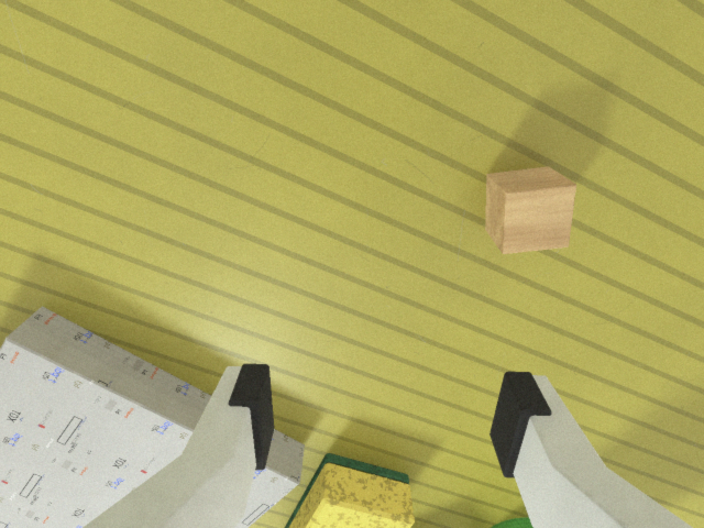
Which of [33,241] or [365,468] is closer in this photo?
[33,241]

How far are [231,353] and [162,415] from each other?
43mm

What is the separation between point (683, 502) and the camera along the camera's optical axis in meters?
0.284

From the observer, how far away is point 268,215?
0.188 meters

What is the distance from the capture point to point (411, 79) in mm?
163

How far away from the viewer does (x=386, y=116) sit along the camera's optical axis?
169mm

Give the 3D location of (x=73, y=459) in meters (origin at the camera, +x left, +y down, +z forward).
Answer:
(0.147, 0.103, 0.224)

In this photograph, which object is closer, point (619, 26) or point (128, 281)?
point (619, 26)

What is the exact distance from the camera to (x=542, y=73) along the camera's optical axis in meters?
0.162

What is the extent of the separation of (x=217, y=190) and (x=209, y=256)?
33mm

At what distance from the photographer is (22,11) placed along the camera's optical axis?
0.498ft

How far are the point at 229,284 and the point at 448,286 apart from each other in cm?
10.6

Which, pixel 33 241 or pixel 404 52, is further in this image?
pixel 33 241

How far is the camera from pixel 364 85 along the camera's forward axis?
0.537 feet

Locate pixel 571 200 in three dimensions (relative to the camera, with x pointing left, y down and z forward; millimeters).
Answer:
(-82, -24, 159)

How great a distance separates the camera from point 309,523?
0.244m

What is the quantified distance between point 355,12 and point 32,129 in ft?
0.446

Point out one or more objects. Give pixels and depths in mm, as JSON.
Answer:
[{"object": "sponge", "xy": [354, 497], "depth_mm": 241}, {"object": "box", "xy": [99, 428], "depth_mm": 213}, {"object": "cube", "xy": [529, 209], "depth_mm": 160}]
